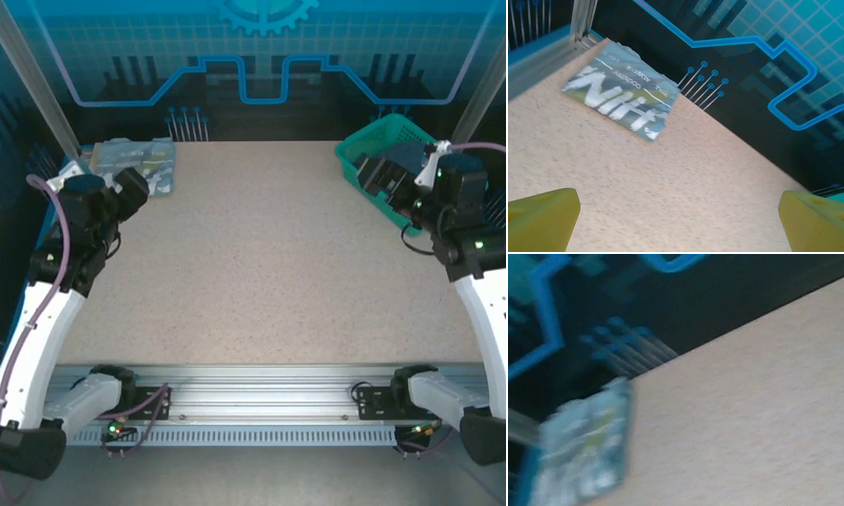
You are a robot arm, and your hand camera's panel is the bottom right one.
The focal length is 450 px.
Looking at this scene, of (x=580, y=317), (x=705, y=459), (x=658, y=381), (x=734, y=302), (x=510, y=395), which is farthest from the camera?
(x=510, y=395)

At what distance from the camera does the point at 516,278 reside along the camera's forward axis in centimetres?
67.6

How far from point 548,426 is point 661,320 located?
0.35 m

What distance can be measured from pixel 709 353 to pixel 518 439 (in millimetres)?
514

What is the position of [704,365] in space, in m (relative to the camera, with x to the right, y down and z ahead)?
(0.048, -0.022, 0.719)

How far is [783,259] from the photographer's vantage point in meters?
0.59

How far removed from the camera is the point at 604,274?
25.60 inches

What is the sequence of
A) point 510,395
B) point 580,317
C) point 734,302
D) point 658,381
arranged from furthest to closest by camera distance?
point 510,395 > point 658,381 > point 580,317 > point 734,302

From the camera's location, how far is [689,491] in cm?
61.1

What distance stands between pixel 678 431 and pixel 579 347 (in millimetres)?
240

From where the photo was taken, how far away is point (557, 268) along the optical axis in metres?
0.65

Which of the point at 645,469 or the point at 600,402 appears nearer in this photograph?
the point at 645,469

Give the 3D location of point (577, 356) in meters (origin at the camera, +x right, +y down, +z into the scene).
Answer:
(-0.169, -0.040, 0.812)

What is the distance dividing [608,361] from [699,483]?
1.016 ft

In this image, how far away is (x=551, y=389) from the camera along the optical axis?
2.975ft

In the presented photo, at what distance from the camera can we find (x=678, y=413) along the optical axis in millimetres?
706

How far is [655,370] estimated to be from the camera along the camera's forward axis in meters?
0.81

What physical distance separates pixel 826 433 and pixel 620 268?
1.175 feet

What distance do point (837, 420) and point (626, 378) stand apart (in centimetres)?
44.4

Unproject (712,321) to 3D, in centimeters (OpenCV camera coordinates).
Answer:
(5.9, -9.1, 70.0)

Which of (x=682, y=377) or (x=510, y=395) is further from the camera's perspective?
(x=510, y=395)

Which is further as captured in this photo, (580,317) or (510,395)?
(510,395)

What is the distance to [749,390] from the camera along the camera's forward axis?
62.2 cm
